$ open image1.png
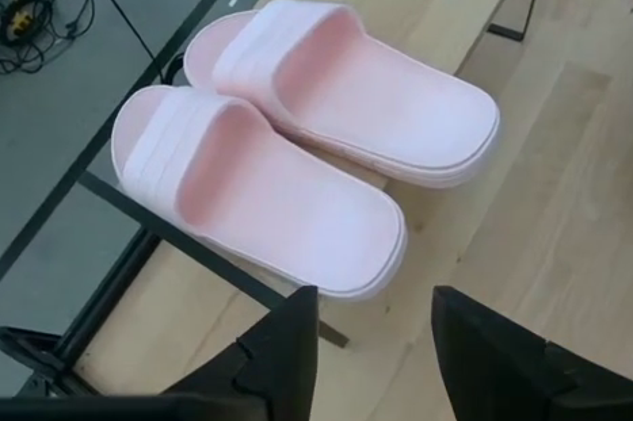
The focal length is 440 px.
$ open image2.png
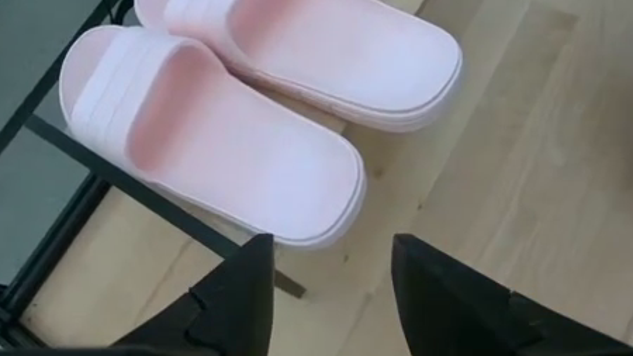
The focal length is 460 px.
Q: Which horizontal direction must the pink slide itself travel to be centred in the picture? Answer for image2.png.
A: right
